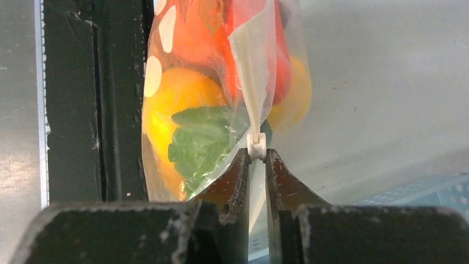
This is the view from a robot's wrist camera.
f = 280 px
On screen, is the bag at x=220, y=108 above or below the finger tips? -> above
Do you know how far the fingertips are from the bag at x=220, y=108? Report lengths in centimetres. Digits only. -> 4.6
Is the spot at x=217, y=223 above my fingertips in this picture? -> no
